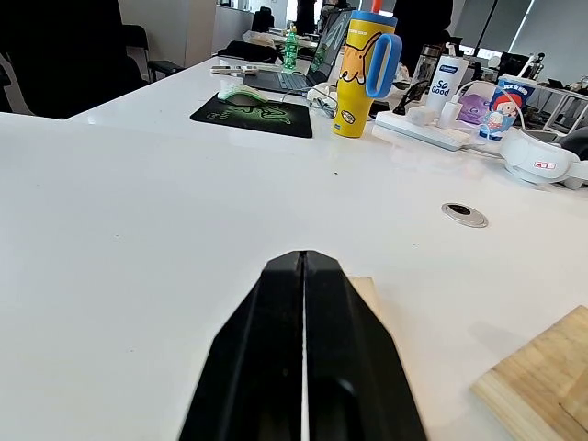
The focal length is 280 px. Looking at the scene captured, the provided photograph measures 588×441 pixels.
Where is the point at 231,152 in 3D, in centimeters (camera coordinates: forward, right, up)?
(42.9, -10.5, 13.7)

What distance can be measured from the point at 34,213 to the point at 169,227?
0.383ft

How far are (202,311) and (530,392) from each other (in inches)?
8.06

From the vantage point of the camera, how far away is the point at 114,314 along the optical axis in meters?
0.182

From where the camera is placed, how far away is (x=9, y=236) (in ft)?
0.729

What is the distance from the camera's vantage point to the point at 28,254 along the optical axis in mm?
211

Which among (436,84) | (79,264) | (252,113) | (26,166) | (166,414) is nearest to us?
(166,414)

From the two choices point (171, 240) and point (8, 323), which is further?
point (171, 240)

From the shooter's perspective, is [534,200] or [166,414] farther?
[534,200]

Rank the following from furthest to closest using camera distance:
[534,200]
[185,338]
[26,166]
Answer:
[534,200]
[26,166]
[185,338]

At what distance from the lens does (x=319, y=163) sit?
17.63 inches

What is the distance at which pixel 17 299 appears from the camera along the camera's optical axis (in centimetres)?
17.9

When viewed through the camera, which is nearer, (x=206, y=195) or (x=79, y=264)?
(x=79, y=264)

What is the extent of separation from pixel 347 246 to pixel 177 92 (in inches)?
25.45

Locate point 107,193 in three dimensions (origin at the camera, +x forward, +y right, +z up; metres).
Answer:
(0.289, -0.200, 0.049)

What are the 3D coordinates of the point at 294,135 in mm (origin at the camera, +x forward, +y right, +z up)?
(550, -11, 209)

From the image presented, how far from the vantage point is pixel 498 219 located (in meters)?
0.382

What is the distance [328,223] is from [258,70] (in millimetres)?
943

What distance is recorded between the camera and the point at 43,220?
0.242 m

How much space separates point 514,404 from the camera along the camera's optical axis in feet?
0.512

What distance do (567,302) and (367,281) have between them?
0.668 feet

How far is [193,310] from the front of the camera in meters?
0.193

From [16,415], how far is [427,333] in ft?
0.805
